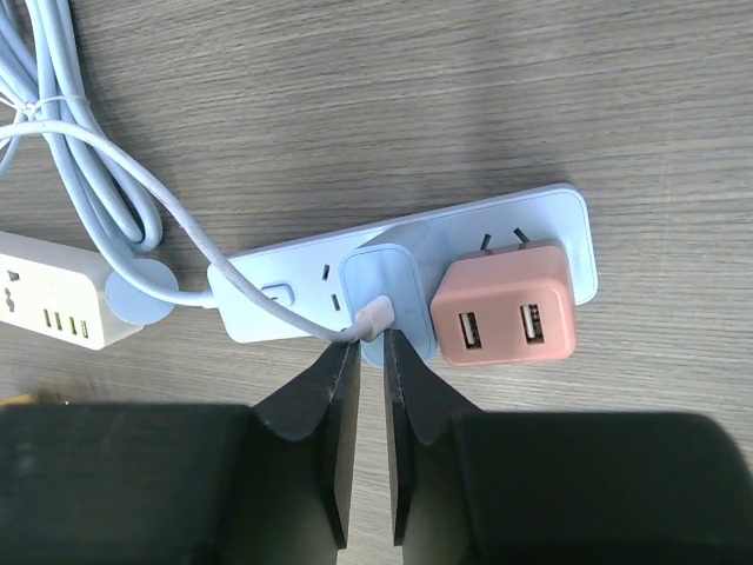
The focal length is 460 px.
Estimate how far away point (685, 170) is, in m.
0.166
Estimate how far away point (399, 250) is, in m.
0.142
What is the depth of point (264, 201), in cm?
23.4
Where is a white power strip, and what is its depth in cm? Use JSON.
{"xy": [53, 281], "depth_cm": 26.8}
